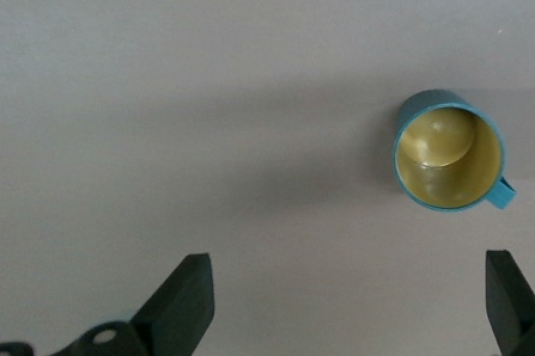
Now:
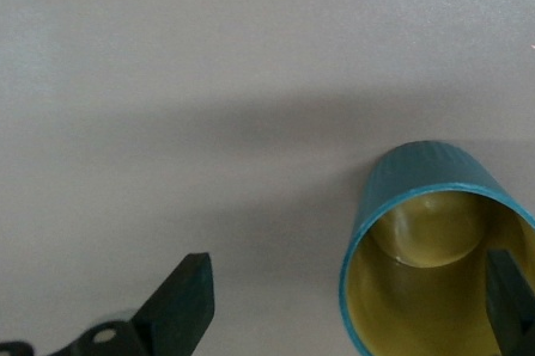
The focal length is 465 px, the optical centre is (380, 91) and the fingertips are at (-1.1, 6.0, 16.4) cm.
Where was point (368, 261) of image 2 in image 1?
[404, 161]
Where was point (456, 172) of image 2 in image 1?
[453, 99]
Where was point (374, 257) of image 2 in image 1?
[404, 156]
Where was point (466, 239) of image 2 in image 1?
[460, 147]
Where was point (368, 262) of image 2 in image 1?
[404, 162]
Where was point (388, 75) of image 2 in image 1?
[409, 51]
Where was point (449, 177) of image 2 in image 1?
[449, 100]
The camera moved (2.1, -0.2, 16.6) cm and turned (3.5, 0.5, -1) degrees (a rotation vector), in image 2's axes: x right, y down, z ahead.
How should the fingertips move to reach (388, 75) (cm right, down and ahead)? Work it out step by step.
In image 1: (409, 51)
Lens distortion: small, but the parallax is too slight for a reliable depth
Depth ≈ 25.7 cm
Right of the camera = (x − centre x) × depth / focal length = (388 − 380) × 25.7 / 465 = 0.4 cm
Down from the camera = (y − centre y) × depth / focal length = (75 − 91) × 25.7 / 465 = -0.9 cm
Offset = (right, down, depth) − fingertips = (0.4, -0.9, 25.7) − (-1.1, 6.0, 16.4) = (1.5, -6.9, 9.3) cm
Would the fingertips close on that exact spot? no
